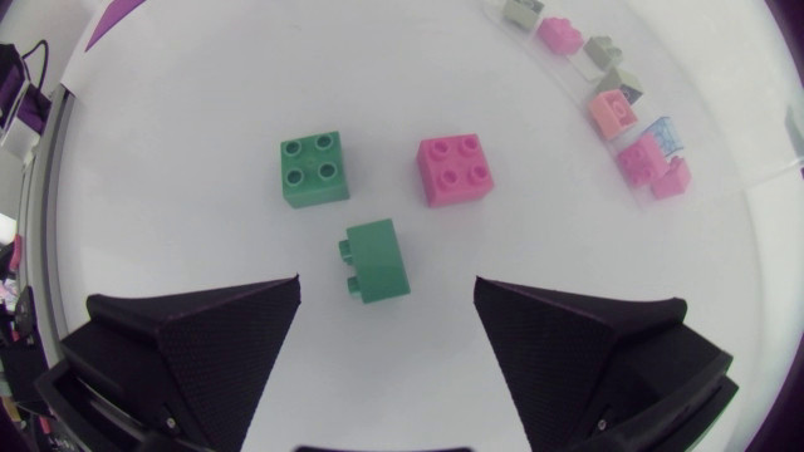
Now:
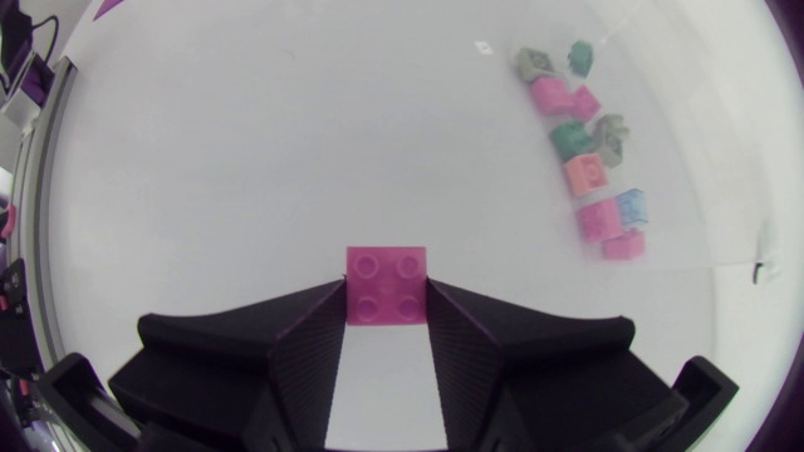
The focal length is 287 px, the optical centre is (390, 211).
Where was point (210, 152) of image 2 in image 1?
[221, 132]
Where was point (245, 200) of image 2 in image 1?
[265, 172]
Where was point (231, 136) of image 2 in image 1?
[243, 111]
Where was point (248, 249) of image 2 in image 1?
[274, 225]
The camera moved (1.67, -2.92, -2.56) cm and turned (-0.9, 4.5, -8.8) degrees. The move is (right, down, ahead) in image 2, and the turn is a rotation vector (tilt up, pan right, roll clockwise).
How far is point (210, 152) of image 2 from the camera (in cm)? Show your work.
Same point in image 1: (221, 132)
Lens distortion: too large to triangulate
Depth ≈ 17.5 cm
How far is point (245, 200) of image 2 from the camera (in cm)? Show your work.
Same point in image 1: (265, 172)
Lens distortion: too large to triangulate
Depth ≈ 17.2 cm
